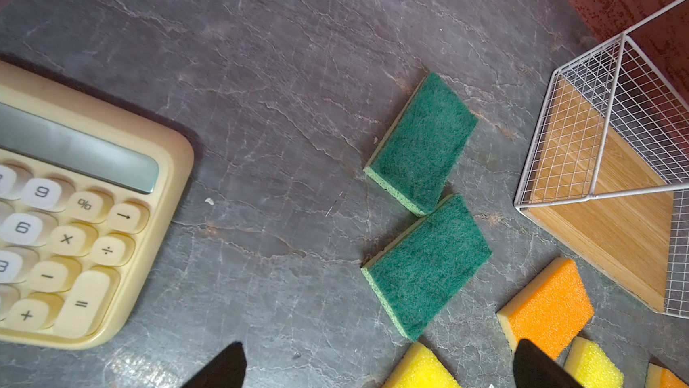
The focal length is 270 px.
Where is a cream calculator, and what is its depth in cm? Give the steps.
Position in the image: (78, 212)
Edge pixels: (94, 98), (94, 345)
Apparent size = 345 - 98 = 247 px
True size: about 13.5 cm
Depth = focal length * true size / apparent size = 270 * 13.5 / 247 = 14.8 cm
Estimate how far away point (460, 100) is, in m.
0.276
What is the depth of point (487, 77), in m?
0.324
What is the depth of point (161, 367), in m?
0.179
